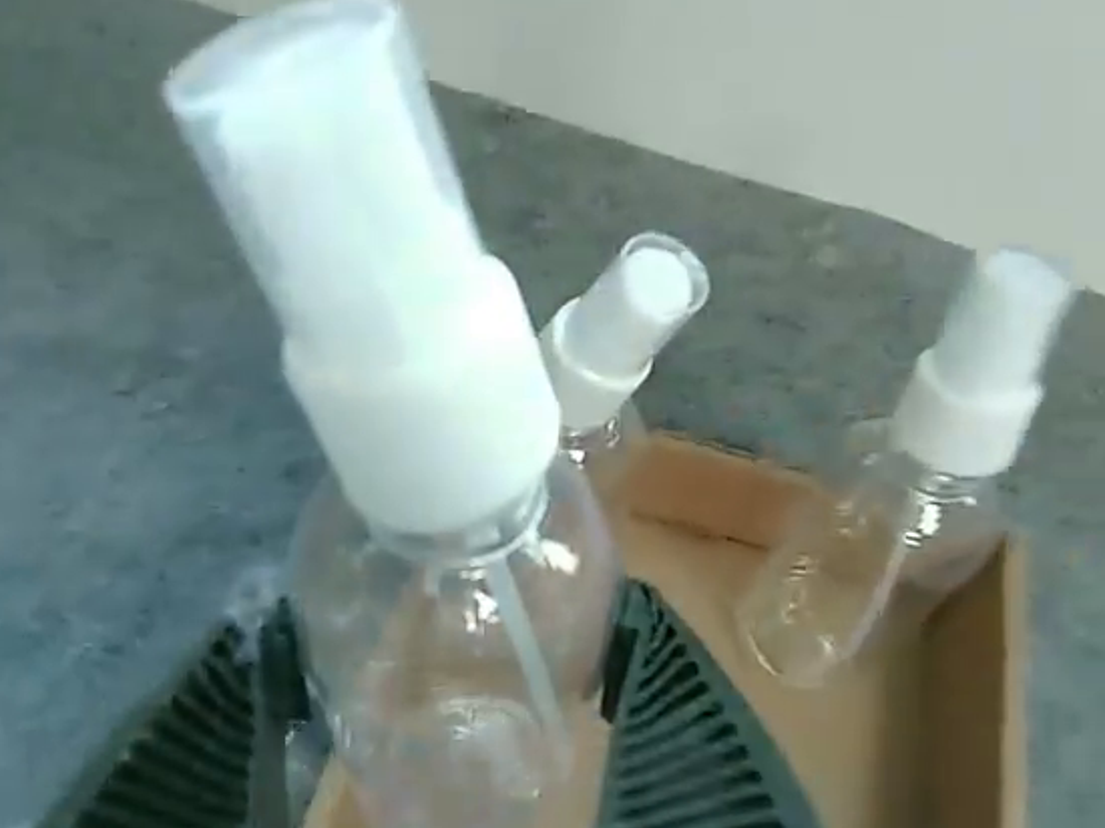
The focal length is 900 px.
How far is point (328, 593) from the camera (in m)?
0.108
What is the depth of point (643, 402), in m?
0.319
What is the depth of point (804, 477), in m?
0.258
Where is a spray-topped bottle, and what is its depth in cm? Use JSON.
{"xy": [603, 342], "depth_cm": 16.9}
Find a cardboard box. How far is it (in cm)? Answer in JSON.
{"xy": [907, 754], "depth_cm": 25.1}
